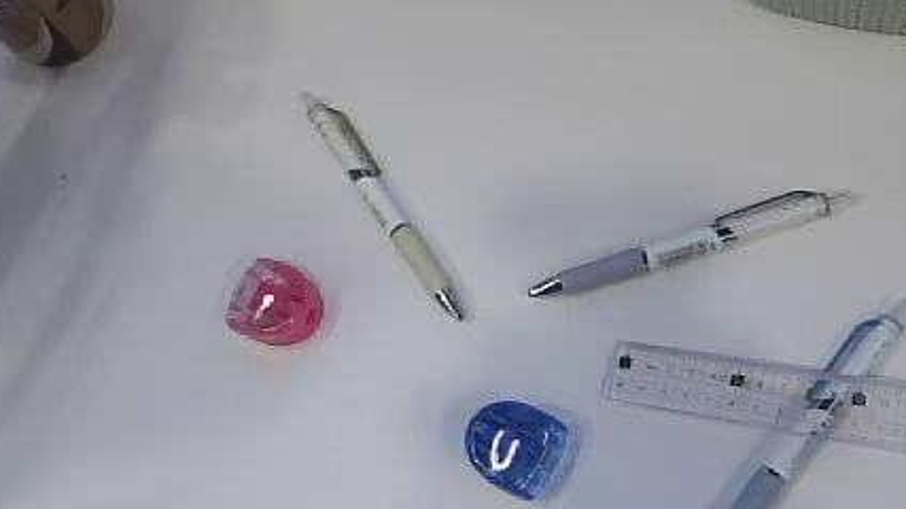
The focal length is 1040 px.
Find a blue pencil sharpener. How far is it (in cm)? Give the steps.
Pixel: (514, 442)
Edge pixels: (470, 424), (563, 471)
Apparent size = sqrt((563 - 470)^2 + (471 - 424)^2) = 104 px
Real size ≈ 4.4 cm
Distance = focal length * real size / apparent size = 1040 * 4.4 / 104 = 44.0 cm
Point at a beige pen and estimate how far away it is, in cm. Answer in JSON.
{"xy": [336, 126], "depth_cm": 51.0}
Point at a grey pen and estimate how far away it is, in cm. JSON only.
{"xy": [873, 338], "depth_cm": 43.5}
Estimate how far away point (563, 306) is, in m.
0.471
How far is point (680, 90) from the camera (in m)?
0.495
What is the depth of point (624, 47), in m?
0.508
